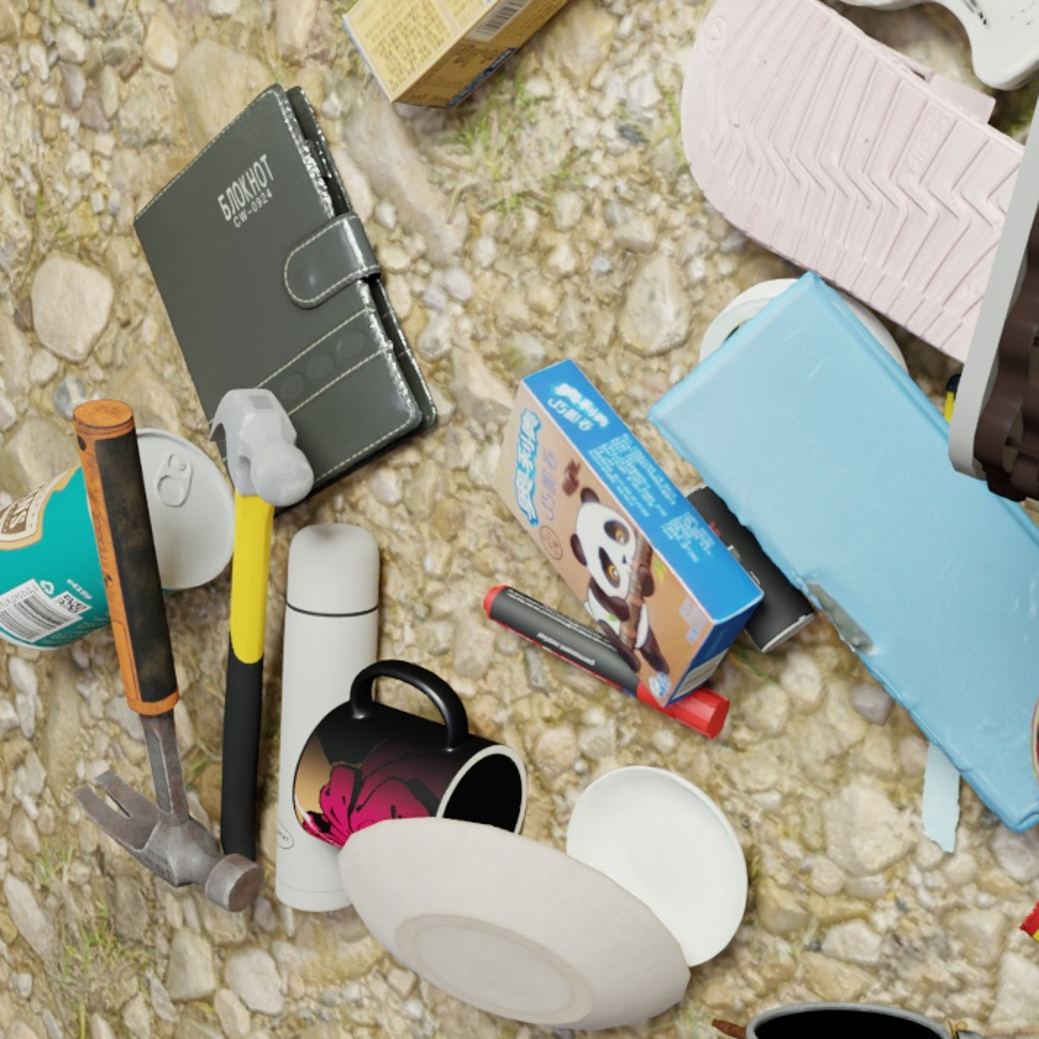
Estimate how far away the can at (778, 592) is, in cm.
63.1
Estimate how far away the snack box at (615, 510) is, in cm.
63.9
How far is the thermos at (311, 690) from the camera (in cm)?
77.8
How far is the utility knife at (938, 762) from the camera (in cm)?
58.8
